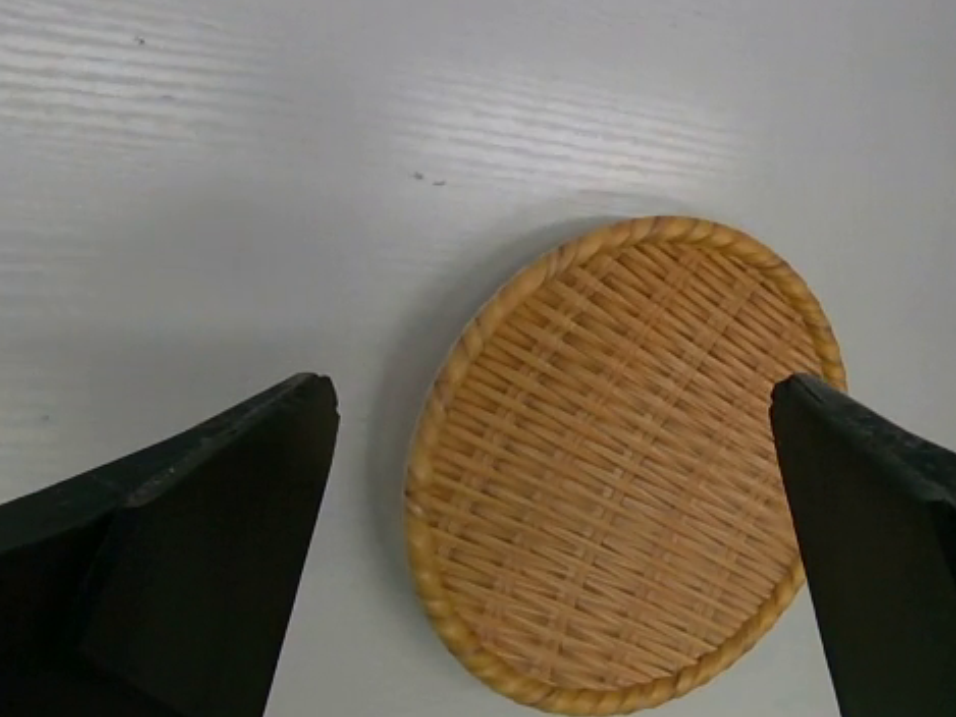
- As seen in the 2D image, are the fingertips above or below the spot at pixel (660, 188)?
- Below.
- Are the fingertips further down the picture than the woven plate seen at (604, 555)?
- No.
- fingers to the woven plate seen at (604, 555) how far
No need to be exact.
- Around 0.15 m.
